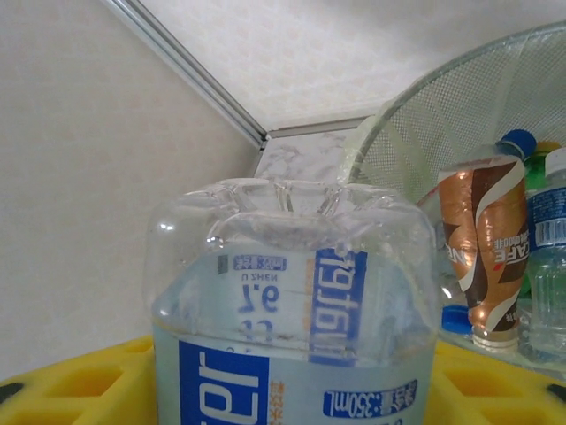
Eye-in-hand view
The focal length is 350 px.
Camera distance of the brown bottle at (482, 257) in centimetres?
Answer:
26.0 centimeters from the camera.
